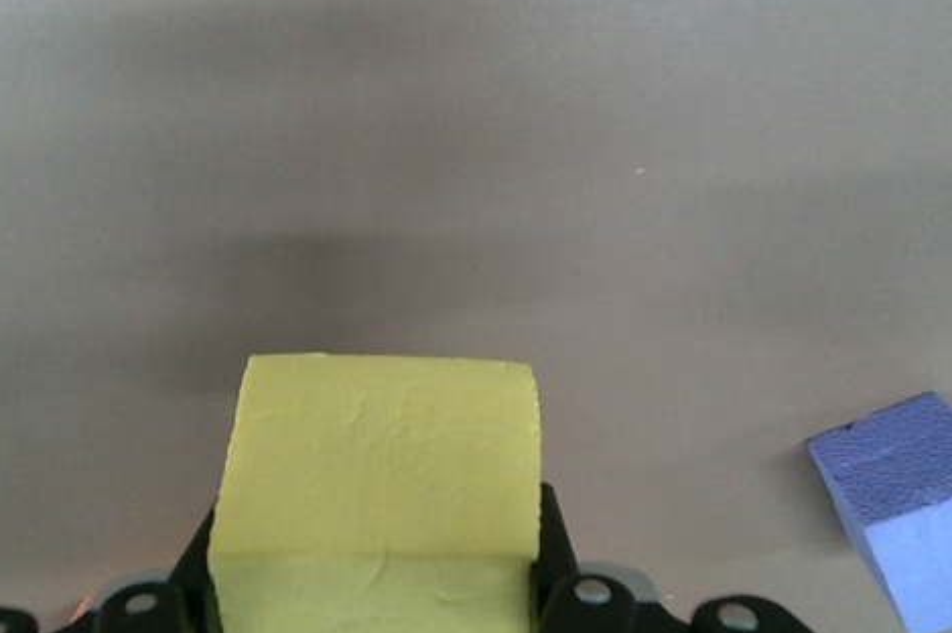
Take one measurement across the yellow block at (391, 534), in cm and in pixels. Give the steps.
True size ~ 5.1 cm
Endpoints: (212, 534), (536, 534)
Apparent size = 536 - 212 = 324 px
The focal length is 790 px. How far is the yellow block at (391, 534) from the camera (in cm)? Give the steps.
Distance = focal length * true size / apparent size = 790 * 5.1 / 324 = 12.4 cm
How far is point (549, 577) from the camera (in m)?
0.12
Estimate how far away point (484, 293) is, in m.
0.34
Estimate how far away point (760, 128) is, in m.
0.30
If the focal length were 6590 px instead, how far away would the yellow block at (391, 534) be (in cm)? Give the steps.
Distance = focal length * true size / apparent size = 6590 * 5.1 / 324 = 103.7 cm
